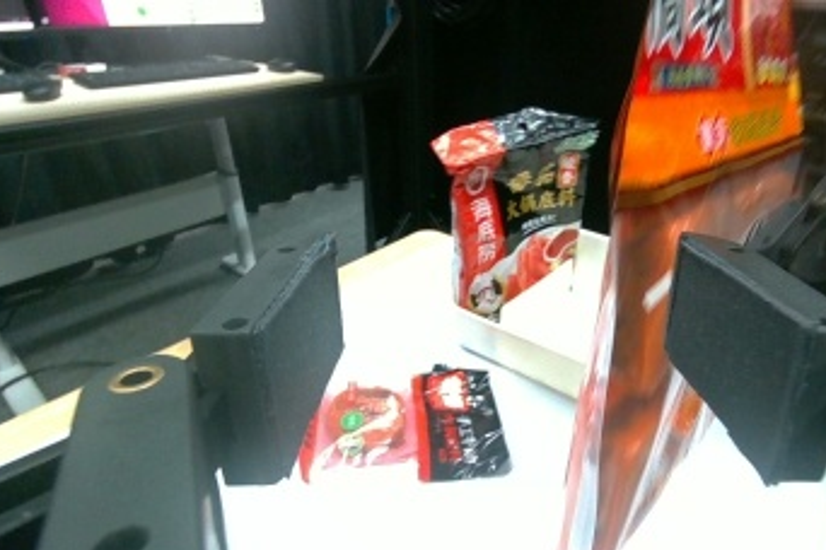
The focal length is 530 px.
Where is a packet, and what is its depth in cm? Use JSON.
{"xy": [513, 158], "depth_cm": 42.6}
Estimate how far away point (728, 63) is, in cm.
15.1
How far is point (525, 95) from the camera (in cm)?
126.0
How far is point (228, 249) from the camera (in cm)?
213.9
